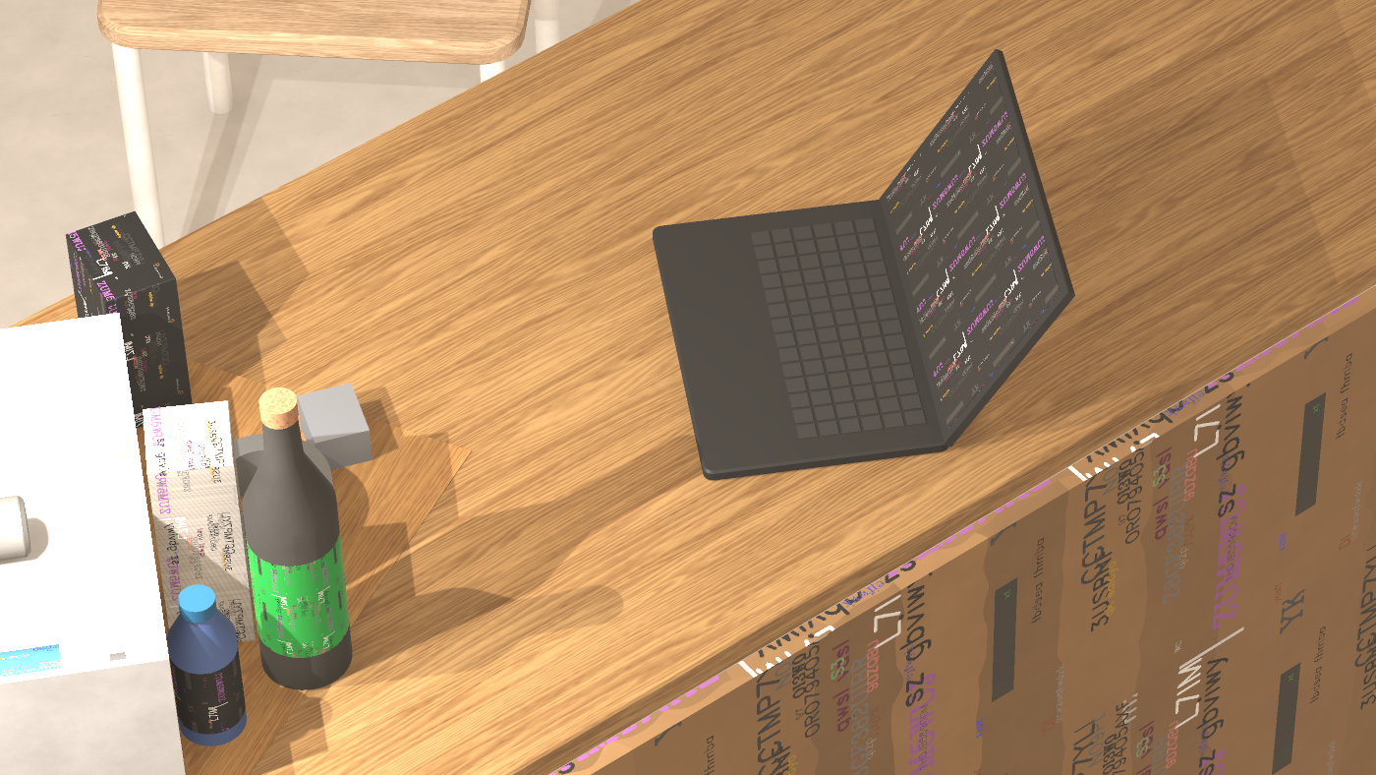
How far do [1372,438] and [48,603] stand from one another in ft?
3.79

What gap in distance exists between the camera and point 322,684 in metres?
4.19

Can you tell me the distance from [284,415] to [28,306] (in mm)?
1590

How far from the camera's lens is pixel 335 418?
4.36m

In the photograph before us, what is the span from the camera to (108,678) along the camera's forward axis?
13.086ft

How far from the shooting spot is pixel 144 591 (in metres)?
4.27

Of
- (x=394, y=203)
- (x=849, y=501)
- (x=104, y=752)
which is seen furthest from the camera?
(x=394, y=203)

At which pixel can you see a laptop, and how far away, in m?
(869, 302), 4.481 m

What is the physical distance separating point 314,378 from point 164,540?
1.177 feet

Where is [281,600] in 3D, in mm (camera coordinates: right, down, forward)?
(-330, 173, 4112)

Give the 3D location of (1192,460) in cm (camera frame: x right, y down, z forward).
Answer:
(42.4, 6.2, 425.4)

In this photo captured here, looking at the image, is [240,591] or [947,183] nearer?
[240,591]

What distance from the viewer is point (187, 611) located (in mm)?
4052

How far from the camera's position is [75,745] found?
4.04 m

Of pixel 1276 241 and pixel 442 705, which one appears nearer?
pixel 442 705

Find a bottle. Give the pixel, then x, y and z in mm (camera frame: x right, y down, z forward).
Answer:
(205, 670), at (-389, 228, 4081)

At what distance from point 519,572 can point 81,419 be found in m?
0.40

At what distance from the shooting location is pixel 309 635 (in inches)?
163.04

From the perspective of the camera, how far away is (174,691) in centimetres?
413.1
